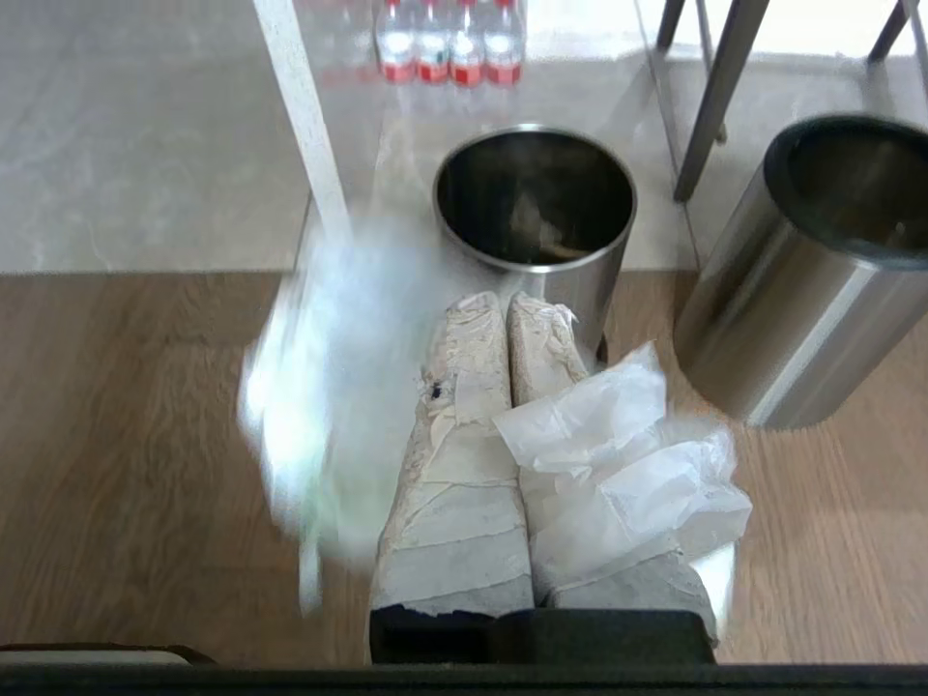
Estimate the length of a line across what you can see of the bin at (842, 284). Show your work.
True size ≈ 21.7 cm
Endpoints: (745, 193), (900, 338)
Size in the image = √((900 − 745)² + (338 − 193)²) = 212 px
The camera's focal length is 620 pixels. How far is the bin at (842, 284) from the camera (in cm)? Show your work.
Distance from the camera = focal length × true size / size in the image = 620 × 21.7 / 212 = 63.5 cm
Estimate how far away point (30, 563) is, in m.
0.75
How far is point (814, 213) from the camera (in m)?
0.58
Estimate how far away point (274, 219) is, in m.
1.02
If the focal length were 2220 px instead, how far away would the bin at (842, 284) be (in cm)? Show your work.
Distance from the camera = focal length × true size / size in the image = 2220 × 21.7 / 212 = 227.2 cm
